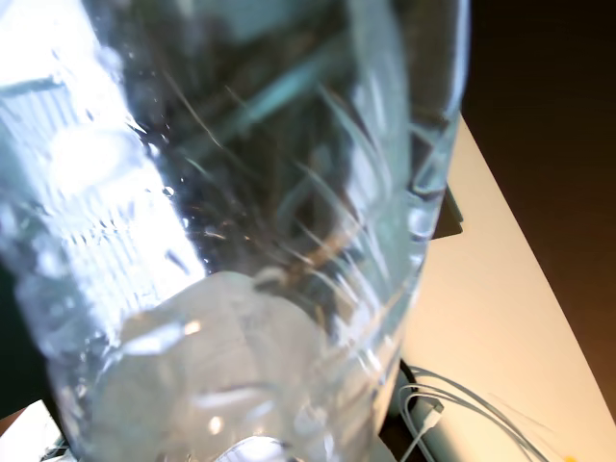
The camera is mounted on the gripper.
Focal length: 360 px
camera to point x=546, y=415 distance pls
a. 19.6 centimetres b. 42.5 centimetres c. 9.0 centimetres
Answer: a. 19.6 centimetres
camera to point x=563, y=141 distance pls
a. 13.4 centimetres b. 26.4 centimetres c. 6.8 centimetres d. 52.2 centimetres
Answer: a. 13.4 centimetres
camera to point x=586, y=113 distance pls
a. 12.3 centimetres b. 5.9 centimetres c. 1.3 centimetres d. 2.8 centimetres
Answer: a. 12.3 centimetres
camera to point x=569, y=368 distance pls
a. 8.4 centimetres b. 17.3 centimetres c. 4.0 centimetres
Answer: b. 17.3 centimetres
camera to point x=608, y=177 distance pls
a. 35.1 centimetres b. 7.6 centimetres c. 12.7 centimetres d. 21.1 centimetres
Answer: c. 12.7 centimetres
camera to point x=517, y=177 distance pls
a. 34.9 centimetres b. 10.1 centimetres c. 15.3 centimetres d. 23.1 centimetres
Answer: c. 15.3 centimetres
